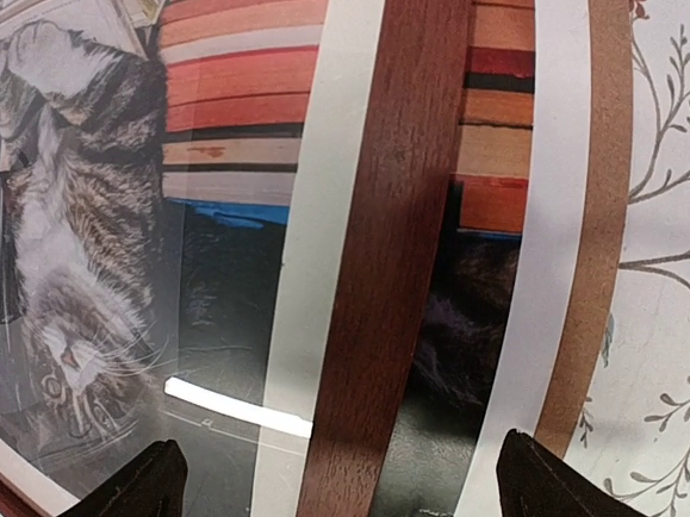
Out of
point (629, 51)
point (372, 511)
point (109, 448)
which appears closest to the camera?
point (629, 51)

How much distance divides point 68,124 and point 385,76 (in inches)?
4.89

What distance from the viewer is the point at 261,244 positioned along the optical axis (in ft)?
0.381

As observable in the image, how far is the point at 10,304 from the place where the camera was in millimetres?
151

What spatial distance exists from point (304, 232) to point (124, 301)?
7.4 centimetres

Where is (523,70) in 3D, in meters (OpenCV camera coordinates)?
(0.049, -0.051, 0.095)

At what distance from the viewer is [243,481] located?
128mm

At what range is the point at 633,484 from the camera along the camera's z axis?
0.329ft

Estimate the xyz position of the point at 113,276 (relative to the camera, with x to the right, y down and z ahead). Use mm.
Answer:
(-84, 7, 131)

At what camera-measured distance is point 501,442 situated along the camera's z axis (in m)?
0.107

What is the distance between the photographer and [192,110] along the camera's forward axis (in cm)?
11.6

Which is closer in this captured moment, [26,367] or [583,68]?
[583,68]

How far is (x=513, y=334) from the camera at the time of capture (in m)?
0.104

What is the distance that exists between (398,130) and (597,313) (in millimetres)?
75

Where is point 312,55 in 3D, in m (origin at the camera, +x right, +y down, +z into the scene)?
(-0.009, -0.058, 0.107)

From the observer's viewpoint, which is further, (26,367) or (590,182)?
(26,367)

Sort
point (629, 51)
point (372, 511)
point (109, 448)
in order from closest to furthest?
point (629, 51), point (372, 511), point (109, 448)

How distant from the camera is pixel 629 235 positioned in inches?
3.74

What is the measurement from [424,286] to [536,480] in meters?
0.057

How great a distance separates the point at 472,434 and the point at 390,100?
0.098 meters

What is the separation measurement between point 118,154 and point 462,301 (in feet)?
0.403

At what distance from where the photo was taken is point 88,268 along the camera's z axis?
0.438 ft

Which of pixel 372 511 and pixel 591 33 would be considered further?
pixel 372 511
